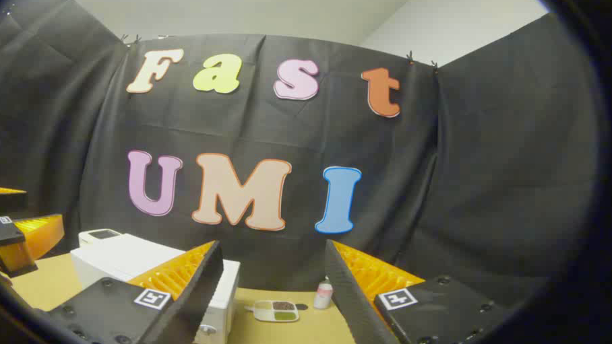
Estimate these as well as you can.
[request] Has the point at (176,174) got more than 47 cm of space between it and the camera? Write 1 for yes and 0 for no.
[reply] 1
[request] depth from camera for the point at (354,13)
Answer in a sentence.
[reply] The photo places the point at (354,13) at a depth of 158.5 cm.
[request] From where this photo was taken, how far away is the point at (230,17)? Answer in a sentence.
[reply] The estimated depth of the point at (230,17) from the camera is 159.0 cm.
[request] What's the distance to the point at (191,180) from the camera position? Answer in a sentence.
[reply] The distance between the lens and the point at (191,180) is 77.5 cm.
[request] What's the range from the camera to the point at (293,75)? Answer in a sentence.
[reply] The distance between the lens and the point at (293,75) is 85.3 cm.
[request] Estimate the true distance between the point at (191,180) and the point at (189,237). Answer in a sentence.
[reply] The point at (191,180) and the point at (189,237) are 27.7 cm apart.
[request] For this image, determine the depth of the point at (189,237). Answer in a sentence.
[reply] The camera is separated from the point at (189,237) by 76.4 cm.
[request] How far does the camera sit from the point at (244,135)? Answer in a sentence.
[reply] Relative to the camera, the point at (244,135) sits at a depth of 81.0 cm.
